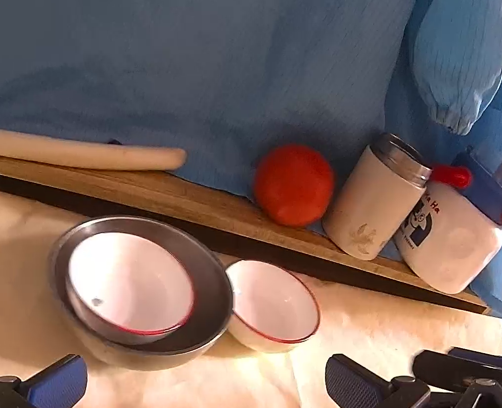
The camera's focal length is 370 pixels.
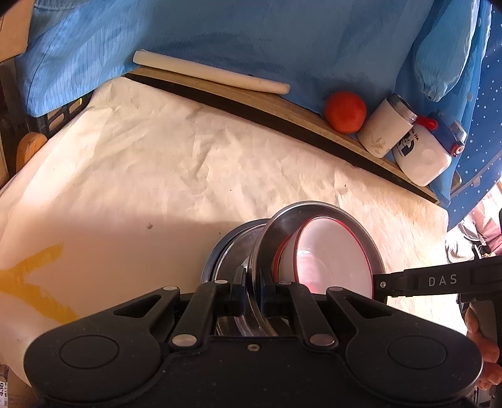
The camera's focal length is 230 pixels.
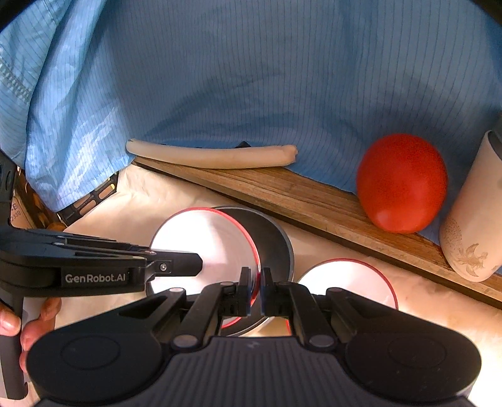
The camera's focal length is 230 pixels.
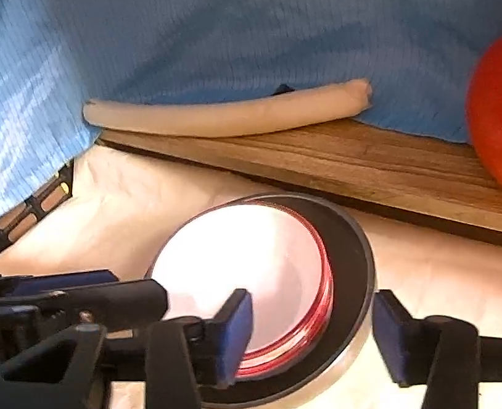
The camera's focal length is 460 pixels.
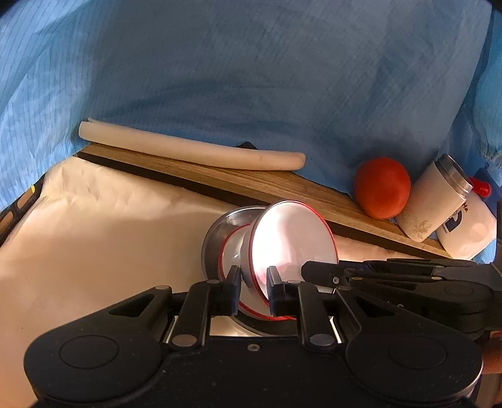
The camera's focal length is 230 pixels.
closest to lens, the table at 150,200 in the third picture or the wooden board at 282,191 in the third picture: the wooden board
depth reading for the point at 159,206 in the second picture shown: 0.22 m
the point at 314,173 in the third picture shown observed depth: 0.20 m
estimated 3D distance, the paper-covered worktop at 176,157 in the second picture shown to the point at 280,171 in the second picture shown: 0.15 m
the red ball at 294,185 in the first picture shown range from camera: 0.30 m
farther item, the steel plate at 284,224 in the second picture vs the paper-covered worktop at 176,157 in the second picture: the paper-covered worktop
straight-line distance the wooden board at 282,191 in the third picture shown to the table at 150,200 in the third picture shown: 0.21 m
